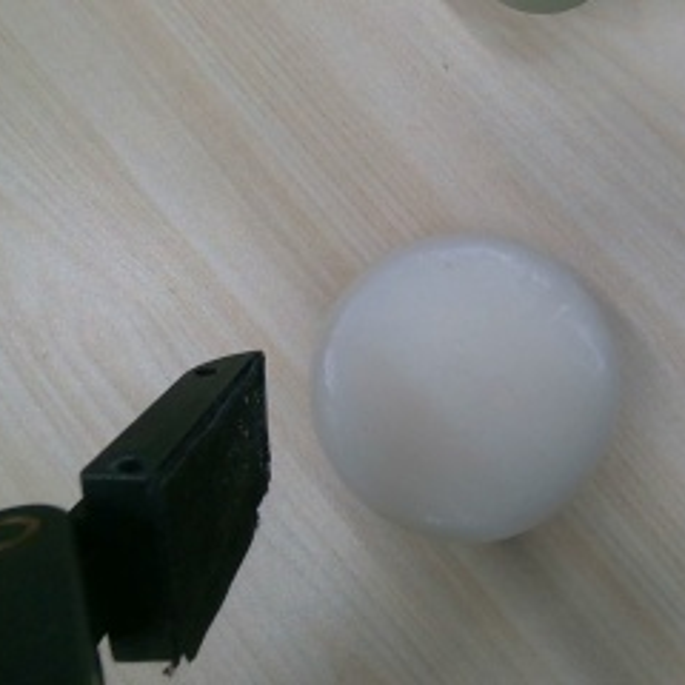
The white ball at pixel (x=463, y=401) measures 62 millimeters across.
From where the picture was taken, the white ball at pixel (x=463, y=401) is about 125 millimeters away.
